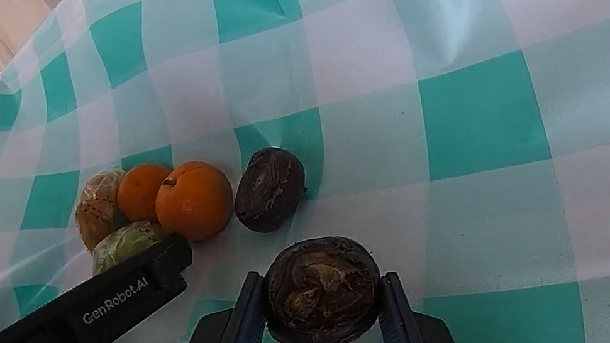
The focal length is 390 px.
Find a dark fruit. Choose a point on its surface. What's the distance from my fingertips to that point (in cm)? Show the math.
Where the fingertips would meet: pixel (325, 296), depth ~ 12.9 cm
Dark fruit: pixel (321, 302), depth ~ 10.7 cm
Forward = object depth - fingertip depth = 10.7 - 12.9 = -2.2 cm
Right of the fingertips ~ -0.1 cm
Down from the fingertips ~ -0.5 cm
Total distance = sqrt(forward**2 + right**2 + down**2) = sqrt((-2.2)**2 + (-0.1)**2 + (-0.5)**2) = 2.3 cm
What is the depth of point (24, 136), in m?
0.311
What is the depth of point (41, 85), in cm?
30.9
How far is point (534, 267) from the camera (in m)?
0.122
